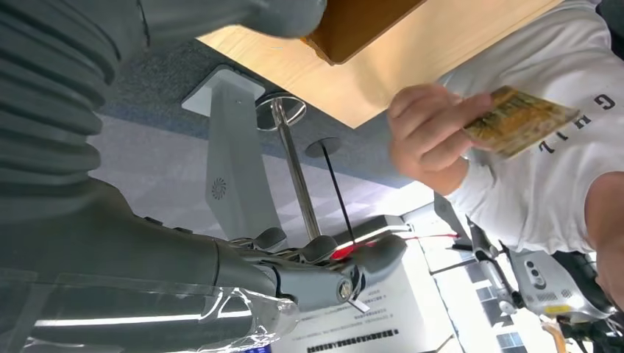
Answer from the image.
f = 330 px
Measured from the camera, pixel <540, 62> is 22.5in away.
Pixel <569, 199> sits 20.3in from the camera.
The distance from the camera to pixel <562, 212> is 20.7in.
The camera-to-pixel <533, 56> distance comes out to 22.7in.
